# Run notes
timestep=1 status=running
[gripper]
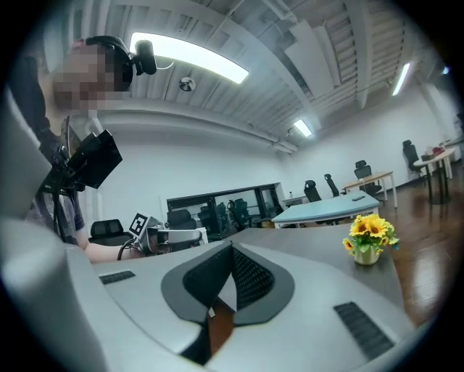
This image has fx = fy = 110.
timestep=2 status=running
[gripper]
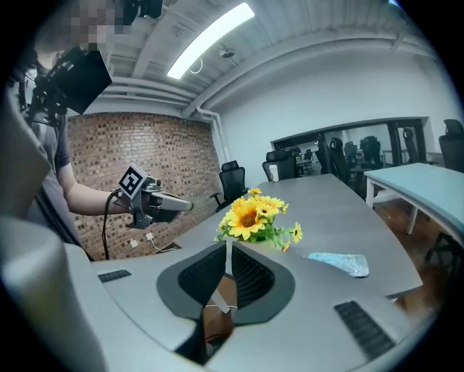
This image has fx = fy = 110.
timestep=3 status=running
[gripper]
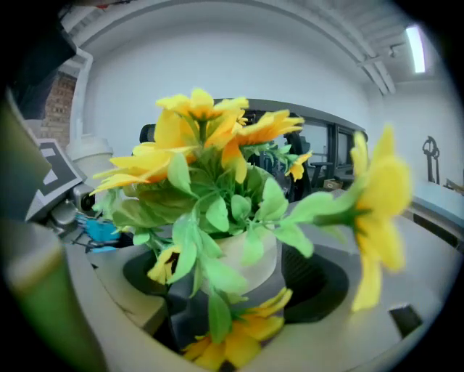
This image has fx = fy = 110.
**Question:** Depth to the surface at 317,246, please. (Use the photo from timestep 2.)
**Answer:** Approx. 24cm.

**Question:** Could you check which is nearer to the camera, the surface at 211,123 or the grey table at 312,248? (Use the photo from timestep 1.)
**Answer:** The grey table at 312,248.

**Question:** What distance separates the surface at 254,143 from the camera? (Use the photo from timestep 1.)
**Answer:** Approx. 337cm.

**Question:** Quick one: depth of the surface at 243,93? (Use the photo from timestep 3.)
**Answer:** Approx. 86cm.

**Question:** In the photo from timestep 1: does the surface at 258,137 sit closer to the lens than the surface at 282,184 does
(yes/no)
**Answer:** Yes.

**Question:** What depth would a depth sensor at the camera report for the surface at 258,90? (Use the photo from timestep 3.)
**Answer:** Approx. 86cm.

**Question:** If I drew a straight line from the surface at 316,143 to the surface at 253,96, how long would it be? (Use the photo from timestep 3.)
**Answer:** Approx. 138cm.

